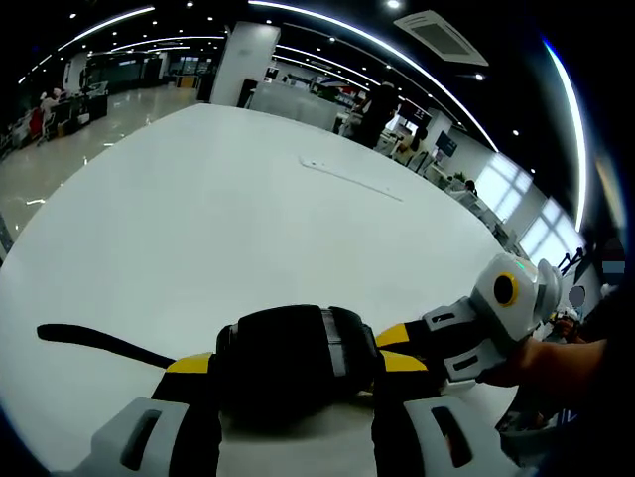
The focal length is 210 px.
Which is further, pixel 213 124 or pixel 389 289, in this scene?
pixel 213 124

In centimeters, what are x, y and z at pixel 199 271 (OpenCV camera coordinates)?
(-9.7, 1.9, 17.4)

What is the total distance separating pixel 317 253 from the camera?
240mm

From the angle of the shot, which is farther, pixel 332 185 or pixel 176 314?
pixel 332 185

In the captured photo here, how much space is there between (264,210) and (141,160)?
256mm

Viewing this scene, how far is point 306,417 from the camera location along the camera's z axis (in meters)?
0.110

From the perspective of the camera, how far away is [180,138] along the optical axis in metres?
0.345

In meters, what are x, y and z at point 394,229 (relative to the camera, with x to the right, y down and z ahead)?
(0.156, -0.038, 0.348)

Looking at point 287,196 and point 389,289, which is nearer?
point 389,289

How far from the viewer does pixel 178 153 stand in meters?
0.301

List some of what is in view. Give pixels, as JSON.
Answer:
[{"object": "strap", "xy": [98, 343]}]

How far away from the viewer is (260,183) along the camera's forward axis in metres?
0.306

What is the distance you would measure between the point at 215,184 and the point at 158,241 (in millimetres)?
129

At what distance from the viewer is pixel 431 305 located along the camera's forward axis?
0.243 m

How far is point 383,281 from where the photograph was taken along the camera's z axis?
244 mm

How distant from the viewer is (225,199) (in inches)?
9.99

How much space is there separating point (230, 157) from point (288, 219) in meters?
0.188

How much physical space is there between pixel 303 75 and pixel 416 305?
241.33 inches
